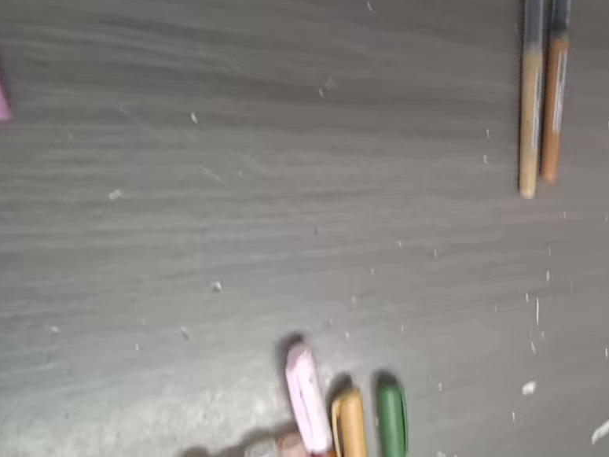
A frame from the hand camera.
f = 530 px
From where this photo was taken, how far away is point (x=264, y=370)? I need it in cm. Format: JSON Answer: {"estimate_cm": 29.4}
From where this photo was taken, how far away is point (x=300, y=93)? I need it in cm. Format: JSON Answer: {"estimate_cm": 27.2}
From where this photo was taken, how far away is point (x=249, y=65)? I need it in cm. Format: JSON Answer: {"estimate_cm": 26.4}
From where this photo was taken, how far away is point (x=18, y=155)? I need it in cm. Format: JSON Answer: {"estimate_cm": 25.0}
From where this photo was taken, how far away is point (x=202, y=203)? I need it in cm. Format: JSON Answer: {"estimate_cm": 27.0}
